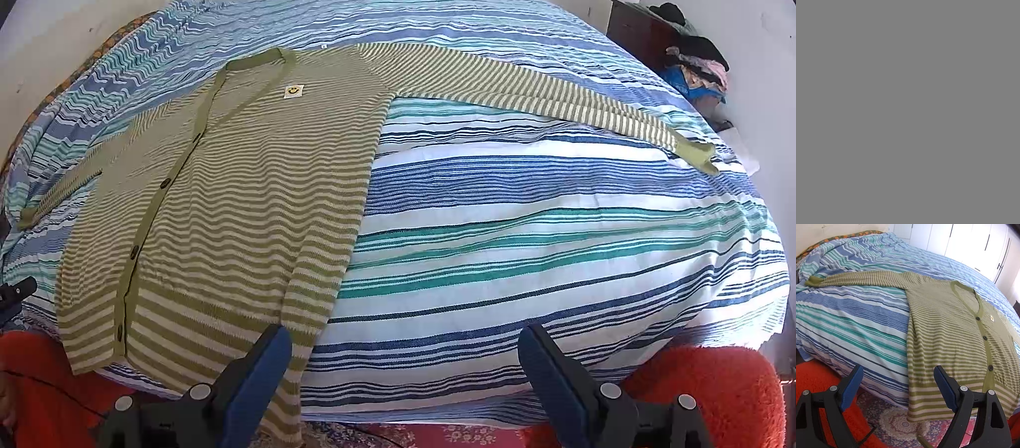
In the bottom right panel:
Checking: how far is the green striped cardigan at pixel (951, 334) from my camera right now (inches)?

8.5in

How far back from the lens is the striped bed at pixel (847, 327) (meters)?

0.182m

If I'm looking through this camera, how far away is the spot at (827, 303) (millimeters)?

217mm

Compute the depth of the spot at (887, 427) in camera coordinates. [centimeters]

40.1cm

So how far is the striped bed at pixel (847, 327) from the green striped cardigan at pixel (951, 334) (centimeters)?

21.3cm

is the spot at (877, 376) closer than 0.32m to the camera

yes

